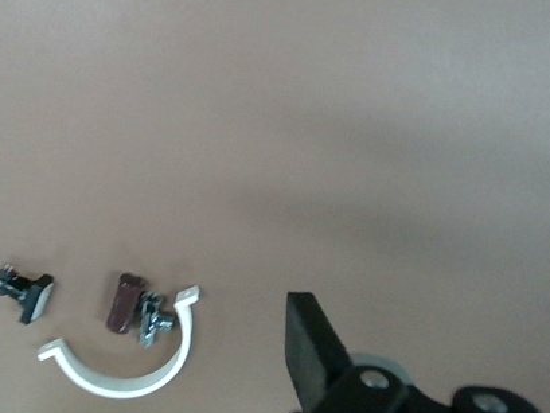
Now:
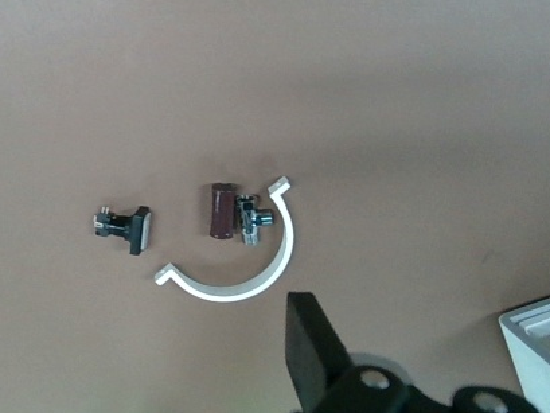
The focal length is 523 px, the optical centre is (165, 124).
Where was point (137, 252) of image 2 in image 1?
[27, 321]
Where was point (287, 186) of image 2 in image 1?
[195, 298]
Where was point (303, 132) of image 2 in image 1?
[227, 247]
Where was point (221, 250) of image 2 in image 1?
[114, 341]
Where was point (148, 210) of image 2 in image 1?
[52, 280]
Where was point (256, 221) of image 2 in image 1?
[155, 323]
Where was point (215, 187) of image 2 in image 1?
[124, 278]
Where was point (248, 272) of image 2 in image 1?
[136, 370]
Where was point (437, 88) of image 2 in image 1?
[373, 241]
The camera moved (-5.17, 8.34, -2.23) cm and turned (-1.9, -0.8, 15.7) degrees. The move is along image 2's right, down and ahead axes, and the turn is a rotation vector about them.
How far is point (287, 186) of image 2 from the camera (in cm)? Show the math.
In image 1: (195, 298)
Lens distortion: small
With the camera's turn undone = (195, 298) rotated by (1.9, 0.8, -15.7) degrees = (245, 264)
Parallax in y = 264 - 186 = 78 px
Pixels from centre = 264 - 124 = 140 px
Depth = (focal length × move down - pixels from centre × move ahead) / parallax = (523 × 8.34 - 140 × (-2.23)) / 78 = (4361.82 - (-312.2)) / 78 = 4674.02 / 78 = 59.9 cm
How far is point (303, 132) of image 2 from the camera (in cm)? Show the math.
In image 1: (227, 247)
Lens distortion: small
With the camera's turn undone = (227, 247) rotated by (1.9, 0.8, -15.7) degrees = (262, 207)
Parallax in y = 207 - 132 = 75 px
Pixels from centre = 207 - 124 = 83 px
Depth = (focal length × move down - pixels from centre × move ahead) / parallax = (523 × 8.34 - 83 × (-2.23)) / 75 = (4361.82 - (-185.09)) / 75 = 4546.91 / 75 = 60.6 cm
